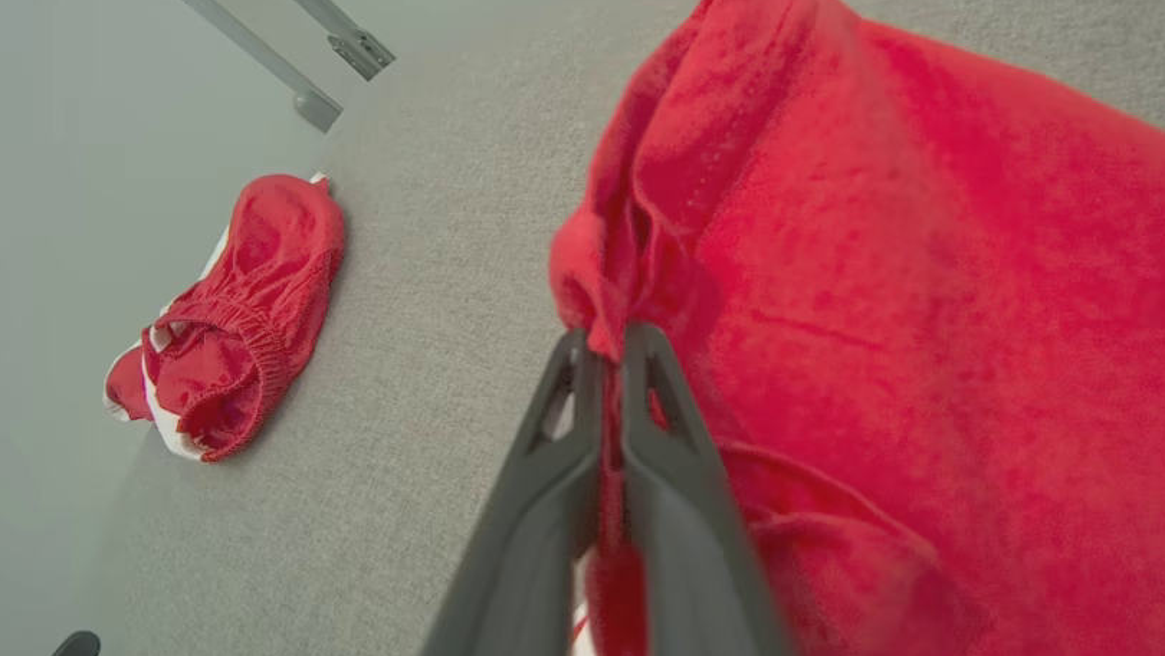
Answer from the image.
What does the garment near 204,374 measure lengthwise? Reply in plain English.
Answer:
0.174 m.
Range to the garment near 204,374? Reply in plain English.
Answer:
It's roughly 0.417 m from the lens.
